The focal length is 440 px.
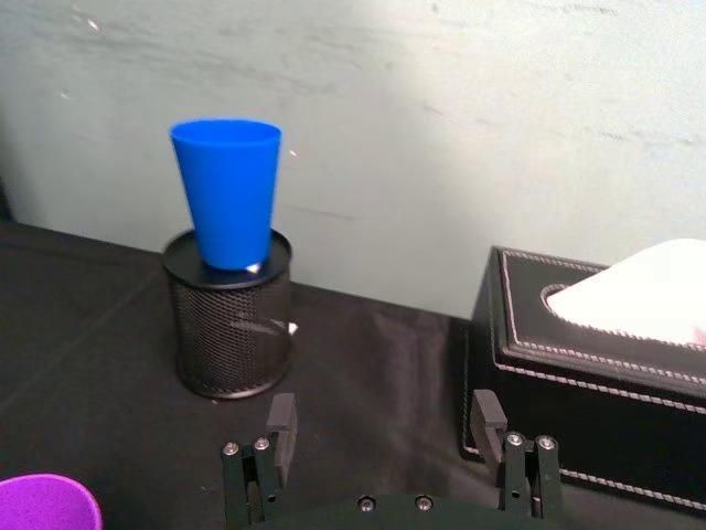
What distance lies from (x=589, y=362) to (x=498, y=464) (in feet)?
0.41

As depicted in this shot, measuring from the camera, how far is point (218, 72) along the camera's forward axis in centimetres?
62.5

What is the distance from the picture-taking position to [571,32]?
49.1 centimetres

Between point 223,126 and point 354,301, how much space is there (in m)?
0.20

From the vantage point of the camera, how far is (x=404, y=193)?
641mm

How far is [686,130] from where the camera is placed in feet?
1.67

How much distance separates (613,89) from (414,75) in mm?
237

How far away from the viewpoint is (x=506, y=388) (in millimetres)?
242

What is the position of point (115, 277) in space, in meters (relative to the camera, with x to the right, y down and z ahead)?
(-0.228, 0.012, 0.415)

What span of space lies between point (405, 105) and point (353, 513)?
1.819 feet

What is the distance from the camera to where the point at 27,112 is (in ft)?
2.47

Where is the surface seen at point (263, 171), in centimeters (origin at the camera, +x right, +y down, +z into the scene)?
(-5.0, -5.2, 24.1)

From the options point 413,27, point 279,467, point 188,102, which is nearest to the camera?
point 279,467

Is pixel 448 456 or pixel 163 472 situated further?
pixel 448 456

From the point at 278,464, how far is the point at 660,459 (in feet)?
0.76

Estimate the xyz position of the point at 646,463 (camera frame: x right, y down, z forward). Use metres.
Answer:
(0.170, 0.114, 0.248)

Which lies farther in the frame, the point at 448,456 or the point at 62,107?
the point at 62,107

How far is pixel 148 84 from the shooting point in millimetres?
664

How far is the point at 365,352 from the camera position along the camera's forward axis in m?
0.36

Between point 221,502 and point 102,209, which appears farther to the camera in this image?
point 102,209

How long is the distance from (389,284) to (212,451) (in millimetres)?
490

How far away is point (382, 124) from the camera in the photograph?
600 mm

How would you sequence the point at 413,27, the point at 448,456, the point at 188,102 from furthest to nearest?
the point at 188,102, the point at 413,27, the point at 448,456
